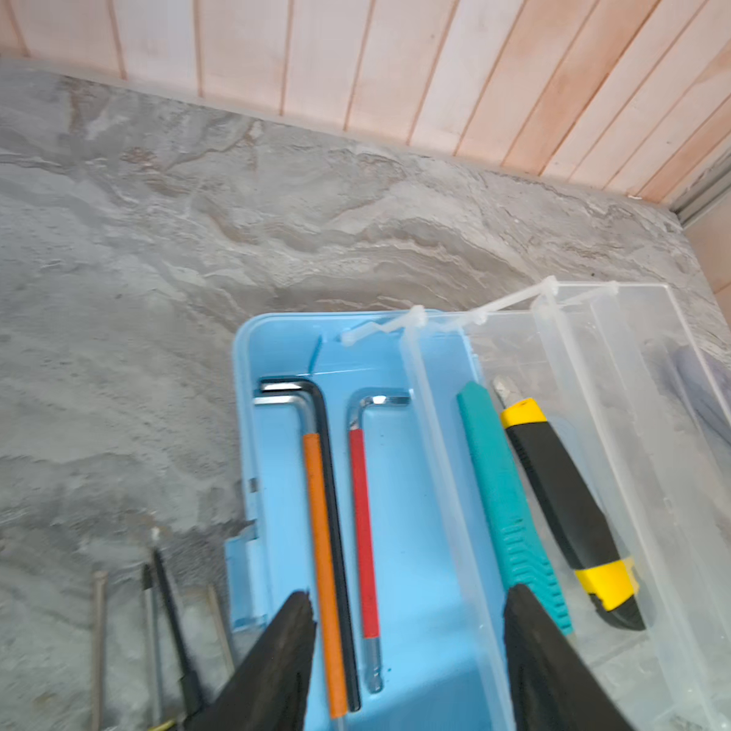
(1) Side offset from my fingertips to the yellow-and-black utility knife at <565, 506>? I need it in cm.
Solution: 9.8 cm to the right or so.
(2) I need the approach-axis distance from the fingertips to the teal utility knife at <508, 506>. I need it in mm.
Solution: That'd be 119 mm.
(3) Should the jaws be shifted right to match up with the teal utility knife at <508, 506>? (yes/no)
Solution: Yes.
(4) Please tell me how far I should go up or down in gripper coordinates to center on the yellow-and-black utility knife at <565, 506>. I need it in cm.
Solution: It's 9.0 cm down.
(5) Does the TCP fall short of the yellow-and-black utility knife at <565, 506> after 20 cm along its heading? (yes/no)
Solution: No.
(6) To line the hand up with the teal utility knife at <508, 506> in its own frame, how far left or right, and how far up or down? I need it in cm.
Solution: It's 6.0 cm to the right and 8.1 cm down.
